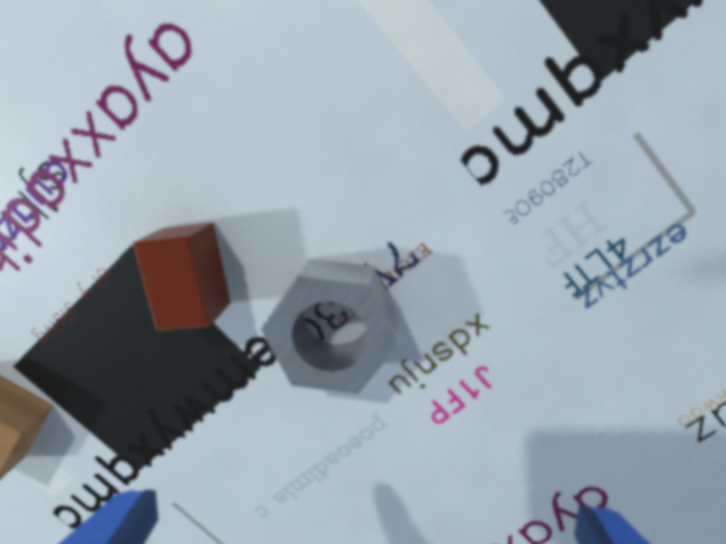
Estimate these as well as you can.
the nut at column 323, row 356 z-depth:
171 millimetres
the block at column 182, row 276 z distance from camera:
154 millimetres
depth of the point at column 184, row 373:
190 millimetres
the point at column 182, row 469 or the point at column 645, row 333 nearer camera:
The point at column 645, row 333
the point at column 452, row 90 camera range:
153 millimetres
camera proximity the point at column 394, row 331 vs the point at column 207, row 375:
The point at column 394, row 331
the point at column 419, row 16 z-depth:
148 millimetres
